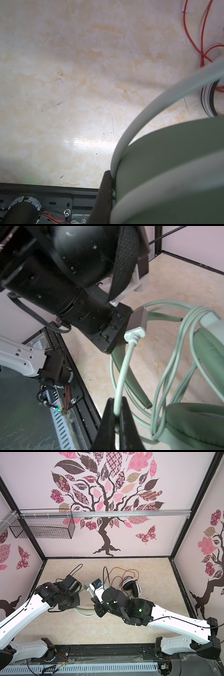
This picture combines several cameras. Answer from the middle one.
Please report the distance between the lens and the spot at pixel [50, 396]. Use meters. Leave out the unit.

0.468

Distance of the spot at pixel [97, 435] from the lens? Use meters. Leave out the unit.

0.064

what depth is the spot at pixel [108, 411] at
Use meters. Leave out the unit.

0.079

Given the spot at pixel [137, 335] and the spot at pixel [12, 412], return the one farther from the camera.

spot at pixel [12, 412]

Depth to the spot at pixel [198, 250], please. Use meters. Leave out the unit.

0.573

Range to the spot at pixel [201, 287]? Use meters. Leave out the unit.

0.509

